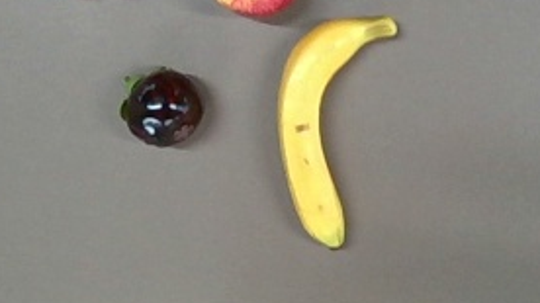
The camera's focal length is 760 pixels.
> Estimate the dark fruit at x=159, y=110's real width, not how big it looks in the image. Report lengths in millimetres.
60mm.
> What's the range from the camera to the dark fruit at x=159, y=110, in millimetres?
580mm.
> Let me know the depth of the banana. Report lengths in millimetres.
590mm.
